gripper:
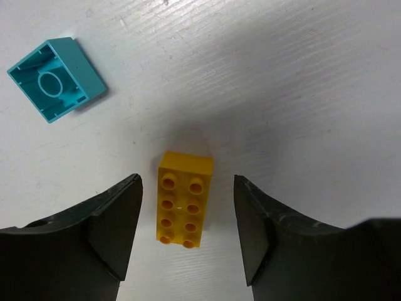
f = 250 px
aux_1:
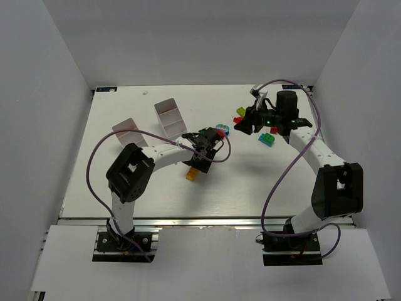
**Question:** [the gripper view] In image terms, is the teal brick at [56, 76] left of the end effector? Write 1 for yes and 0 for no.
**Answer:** 1

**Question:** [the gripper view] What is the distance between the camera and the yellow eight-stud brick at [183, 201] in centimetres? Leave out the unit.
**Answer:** 15.4

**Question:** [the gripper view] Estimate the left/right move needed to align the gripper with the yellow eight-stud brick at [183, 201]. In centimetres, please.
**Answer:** left 0.2

